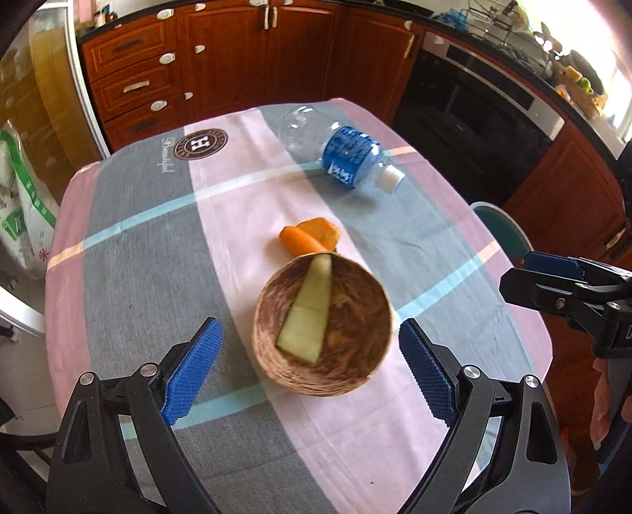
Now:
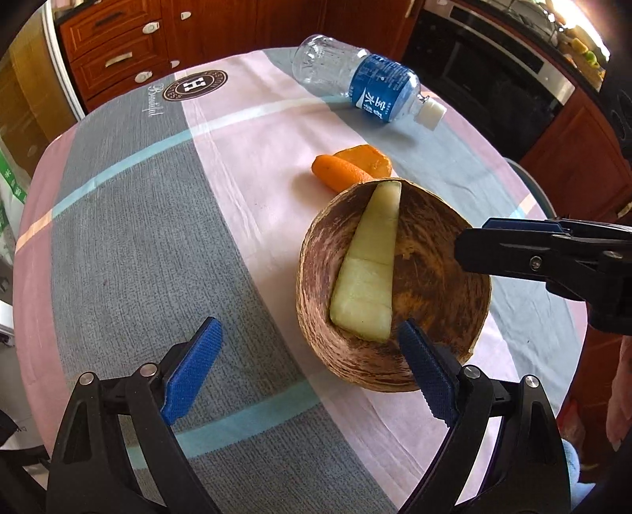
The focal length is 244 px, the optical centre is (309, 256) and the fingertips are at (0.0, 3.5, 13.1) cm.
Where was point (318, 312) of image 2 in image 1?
[269, 340]
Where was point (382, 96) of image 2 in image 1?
[346, 168]
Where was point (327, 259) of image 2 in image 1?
[279, 305]
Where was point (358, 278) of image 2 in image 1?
[299, 320]
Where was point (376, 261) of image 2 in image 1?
[314, 309]
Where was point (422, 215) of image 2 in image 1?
[350, 276]
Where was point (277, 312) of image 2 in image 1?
[244, 337]
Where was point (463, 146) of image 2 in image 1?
[426, 202]
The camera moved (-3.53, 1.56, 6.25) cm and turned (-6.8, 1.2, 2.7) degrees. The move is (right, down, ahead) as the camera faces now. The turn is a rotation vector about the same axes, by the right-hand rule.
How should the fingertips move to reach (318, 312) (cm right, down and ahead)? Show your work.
Match in image 1: (269, 340)
Lens distortion: small
Corrected for the turn = (269, 340) rotated by (6.8, -1.2, -2.7) degrees = (268, 311)
Parallax in x = 268 - 318 = -50 px
Pixels from centre = 268 - 309 = -41 px
Depth = (focal length · move right - pixels from centre · move ahead) / parallax = (244 · (-3.53) - (-41) · 6.25) / (-50) = (-861.32 - (-256.25)) / (-50) = -605.07 / (-50) = 12.1 cm
Right of the camera = (x - centre x) · depth / focal length = (318 - 309) · 12.1 / 244 = 0.4 cm
Down from the camera = (y - centre y) · depth / focal length = (312 - 256) · 12.1 / 244 = 2.8 cm
From the fingertips = (right, down, depth) - fingertips = (0.4, 2.8, 12.1) - (0.0, 3.5, 13.1) = (0.4, -0.7, -1.0) cm
Would the fingertips close on that exact spot? yes
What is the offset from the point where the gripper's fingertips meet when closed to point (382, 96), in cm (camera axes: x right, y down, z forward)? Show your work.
Match in image 1: (346, 168)
Lens distortion: too large to triangulate
Depth ≈ 17.3 cm
Right of the camera ≈ 6.5 cm
Down from the camera ≈ -14.1 cm
From the fingertips = (right, down, depth) - fingertips = (6.5, -14.1, 17.3) - (0.0, 3.5, 13.1) = (6.5, -17.6, 4.2) cm
Would the fingertips close on that exact spot? no
